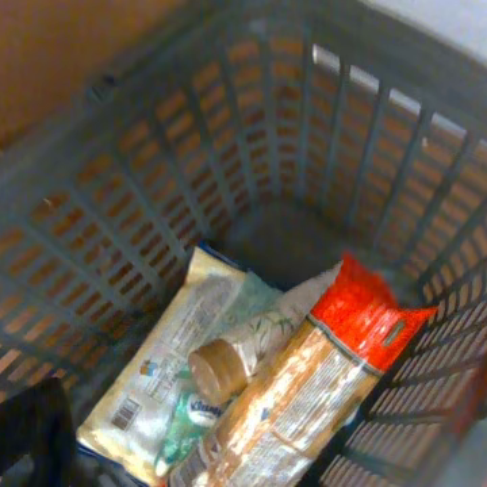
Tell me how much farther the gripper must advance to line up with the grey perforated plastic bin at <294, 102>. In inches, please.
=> 11.8
